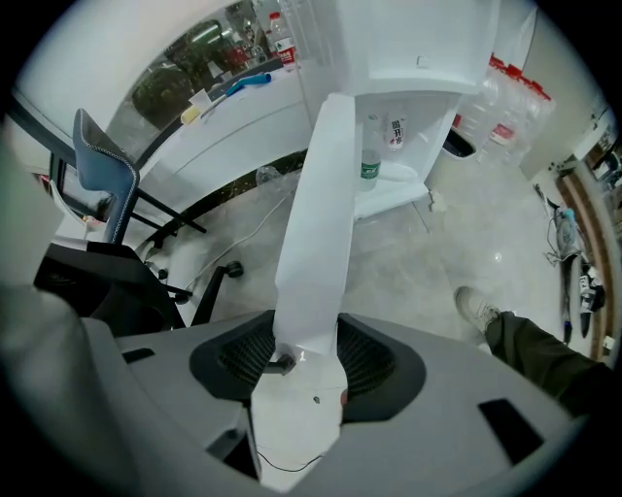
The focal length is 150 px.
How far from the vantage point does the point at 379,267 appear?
1.428 feet

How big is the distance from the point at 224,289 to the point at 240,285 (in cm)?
8.5

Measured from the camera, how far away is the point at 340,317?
3.37 inches

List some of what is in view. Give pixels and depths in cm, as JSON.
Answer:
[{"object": "small bottle", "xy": [370, 166], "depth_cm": 33.5}]

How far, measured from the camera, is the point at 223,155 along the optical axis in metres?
0.48

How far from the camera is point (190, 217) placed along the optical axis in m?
0.73

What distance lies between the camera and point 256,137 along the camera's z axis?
458mm

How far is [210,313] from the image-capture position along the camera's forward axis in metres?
0.43

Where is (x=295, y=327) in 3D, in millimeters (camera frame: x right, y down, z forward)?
(-8, 54, 87)

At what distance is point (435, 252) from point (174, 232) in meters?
1.39

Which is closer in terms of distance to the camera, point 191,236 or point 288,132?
point 288,132

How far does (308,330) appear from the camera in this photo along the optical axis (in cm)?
8.7

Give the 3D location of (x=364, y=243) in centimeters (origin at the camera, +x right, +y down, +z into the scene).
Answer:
(19.0, -0.7, 47.0)

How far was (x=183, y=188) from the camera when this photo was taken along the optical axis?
1.786 ft

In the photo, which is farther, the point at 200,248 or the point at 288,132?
the point at 200,248

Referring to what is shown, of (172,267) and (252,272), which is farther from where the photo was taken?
(172,267)

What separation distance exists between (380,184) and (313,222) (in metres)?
0.43

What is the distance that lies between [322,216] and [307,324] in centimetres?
7.3
